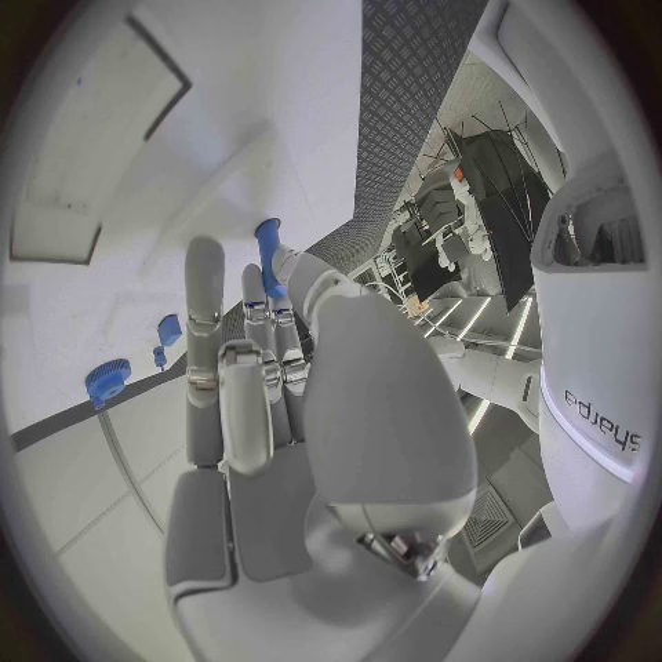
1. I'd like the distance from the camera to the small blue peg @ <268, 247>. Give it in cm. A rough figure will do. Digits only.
12
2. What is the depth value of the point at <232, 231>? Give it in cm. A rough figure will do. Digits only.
11
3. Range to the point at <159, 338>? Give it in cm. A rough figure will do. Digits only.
15
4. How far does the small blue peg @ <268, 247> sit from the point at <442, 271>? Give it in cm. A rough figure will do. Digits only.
267
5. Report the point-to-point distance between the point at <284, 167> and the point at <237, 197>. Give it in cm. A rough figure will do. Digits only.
3
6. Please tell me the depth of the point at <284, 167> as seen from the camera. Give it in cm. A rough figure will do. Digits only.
9
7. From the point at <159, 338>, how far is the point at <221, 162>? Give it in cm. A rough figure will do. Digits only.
17
